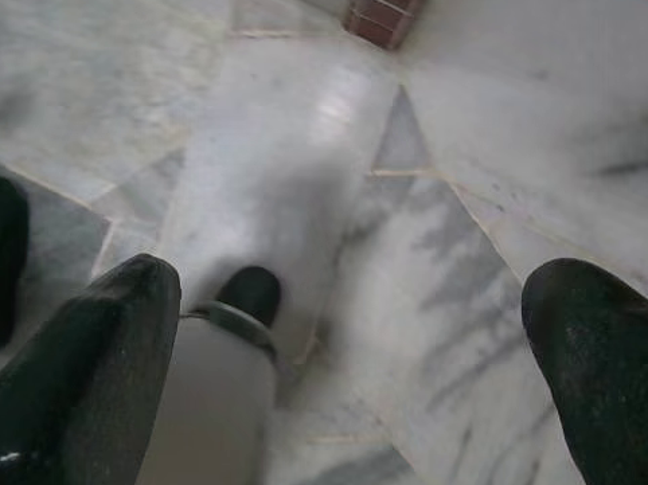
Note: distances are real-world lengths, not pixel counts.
line length the spot at pixel <190, 249> to the spot at pixel <383, 140>:
0.26 m.
the spot at pixel <488, 132>–the spot at pixel <121, 398> distance:
0.63 m.
the spot at pixel <110, 59> observed depth:
0.61 m.
the spot at pixel <121, 398> distance from viewpoint:
0.07 m.
camera-to-spot at pixel <190, 249> distance:
0.62 m.
depth reading for the spot at pixel <383, 140>:
0.64 m.
the spot at pixel <430, 368> z distance from camera:
0.64 m.
the spot at pixel <488, 132> camera range:
0.65 m.
